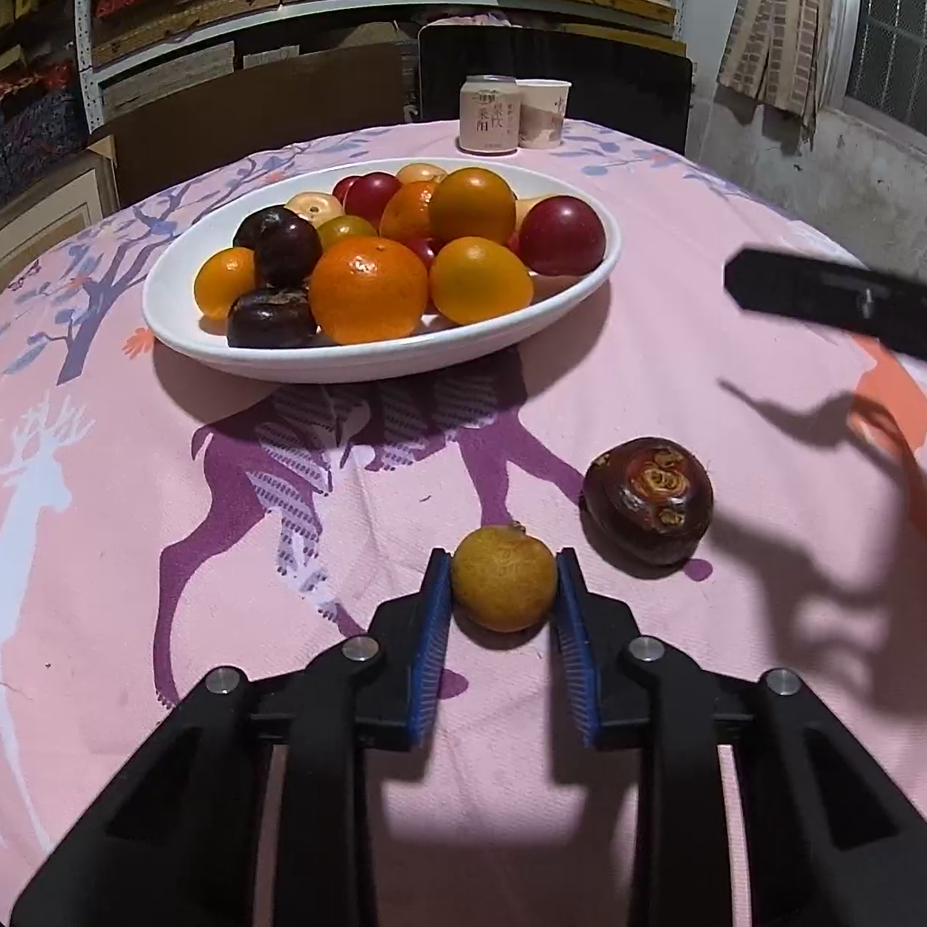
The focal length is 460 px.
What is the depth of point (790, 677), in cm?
6.4
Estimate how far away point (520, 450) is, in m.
0.16
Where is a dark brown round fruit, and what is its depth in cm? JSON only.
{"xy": [649, 501], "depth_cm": 12.6}
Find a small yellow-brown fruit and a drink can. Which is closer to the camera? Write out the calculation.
Small yellow-brown fruit: at (502, 590), depth ≈ 10.6 cm
Drink can: at (486, 115), depth ≈ 37.7 cm
Comparison: 10.6 < 37.7
Closer: small yellow-brown fruit
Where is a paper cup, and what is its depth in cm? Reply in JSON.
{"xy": [543, 113], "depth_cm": 40.5}
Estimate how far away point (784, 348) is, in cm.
20.7
